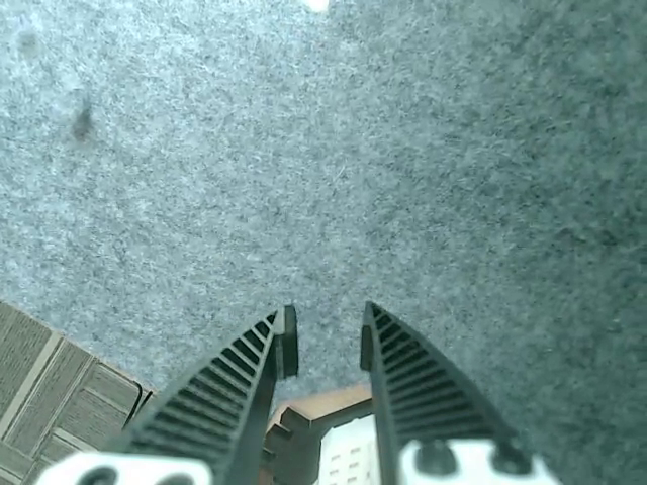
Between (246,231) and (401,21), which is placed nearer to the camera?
(401,21)

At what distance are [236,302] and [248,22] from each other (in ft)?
0.414

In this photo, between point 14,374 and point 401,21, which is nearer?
point 401,21

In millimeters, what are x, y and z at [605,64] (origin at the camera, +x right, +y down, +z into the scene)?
(116, -73, 187)

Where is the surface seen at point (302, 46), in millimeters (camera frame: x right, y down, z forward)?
(-8, -82, 191)

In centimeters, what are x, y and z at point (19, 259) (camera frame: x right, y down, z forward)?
(-14.7, 0.8, 22.3)

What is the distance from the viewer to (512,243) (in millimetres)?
210

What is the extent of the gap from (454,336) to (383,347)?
136mm

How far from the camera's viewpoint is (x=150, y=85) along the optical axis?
0.650 ft

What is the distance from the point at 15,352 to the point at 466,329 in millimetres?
1187

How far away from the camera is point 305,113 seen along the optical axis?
0.651 feet

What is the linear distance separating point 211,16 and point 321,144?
0.069 meters

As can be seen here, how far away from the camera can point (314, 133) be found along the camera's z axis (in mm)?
201

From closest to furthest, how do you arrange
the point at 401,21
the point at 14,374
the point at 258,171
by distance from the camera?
the point at 401,21
the point at 258,171
the point at 14,374

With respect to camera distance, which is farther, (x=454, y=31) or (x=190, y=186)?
(x=190, y=186)

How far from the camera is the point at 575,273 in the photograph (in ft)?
0.699

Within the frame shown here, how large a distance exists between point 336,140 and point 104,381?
1.144m

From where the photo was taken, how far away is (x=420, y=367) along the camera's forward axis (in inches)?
3.48

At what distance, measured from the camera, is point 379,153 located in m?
0.201

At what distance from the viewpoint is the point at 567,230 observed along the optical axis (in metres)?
0.207

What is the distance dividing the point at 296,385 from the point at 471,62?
0.173 m

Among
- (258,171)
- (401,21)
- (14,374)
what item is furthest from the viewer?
(14,374)

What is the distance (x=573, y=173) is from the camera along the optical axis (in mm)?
200
